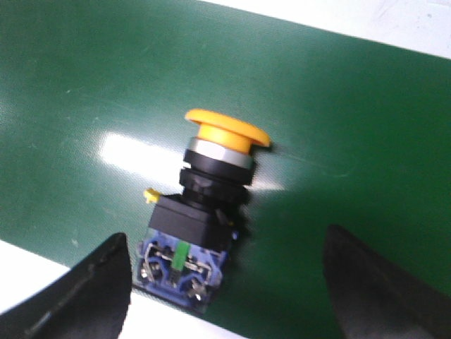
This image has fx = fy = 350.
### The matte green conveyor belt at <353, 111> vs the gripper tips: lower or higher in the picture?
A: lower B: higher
B

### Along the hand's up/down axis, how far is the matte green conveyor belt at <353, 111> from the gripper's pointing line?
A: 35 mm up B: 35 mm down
A

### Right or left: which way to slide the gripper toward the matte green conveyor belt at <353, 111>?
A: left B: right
B

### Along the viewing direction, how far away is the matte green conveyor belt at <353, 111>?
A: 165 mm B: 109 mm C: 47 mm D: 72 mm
A

